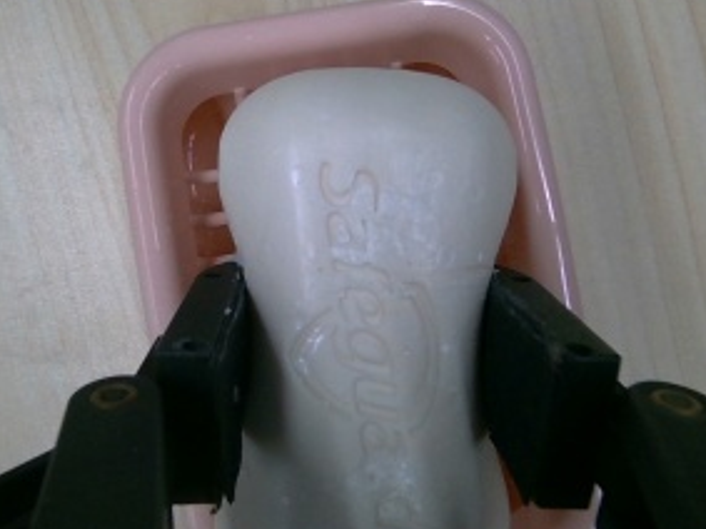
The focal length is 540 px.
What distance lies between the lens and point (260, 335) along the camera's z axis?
81 mm

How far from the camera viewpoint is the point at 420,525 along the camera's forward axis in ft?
0.242

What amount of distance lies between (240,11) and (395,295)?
0.100 m

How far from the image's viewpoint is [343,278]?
75 mm

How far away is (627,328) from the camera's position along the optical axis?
149mm

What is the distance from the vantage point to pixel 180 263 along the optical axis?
104 millimetres

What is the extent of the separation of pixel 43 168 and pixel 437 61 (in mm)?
100

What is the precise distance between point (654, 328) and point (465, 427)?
0.308 ft

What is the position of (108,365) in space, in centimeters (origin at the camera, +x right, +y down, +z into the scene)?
(-6.2, 2.6, 13.3)

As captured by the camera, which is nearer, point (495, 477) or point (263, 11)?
point (495, 477)

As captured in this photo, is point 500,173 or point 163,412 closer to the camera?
point 163,412

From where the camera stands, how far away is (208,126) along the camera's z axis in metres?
0.108

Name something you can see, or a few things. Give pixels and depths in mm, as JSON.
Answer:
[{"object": "pink soap dish", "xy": [153, 150], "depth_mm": 103}]

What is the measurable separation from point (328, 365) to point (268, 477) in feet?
0.065

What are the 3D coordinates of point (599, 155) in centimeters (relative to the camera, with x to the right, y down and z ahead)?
(6.5, -2.9, 14.8)

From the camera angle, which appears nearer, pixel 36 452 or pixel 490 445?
pixel 490 445

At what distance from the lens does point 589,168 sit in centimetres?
14.8

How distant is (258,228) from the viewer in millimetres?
79
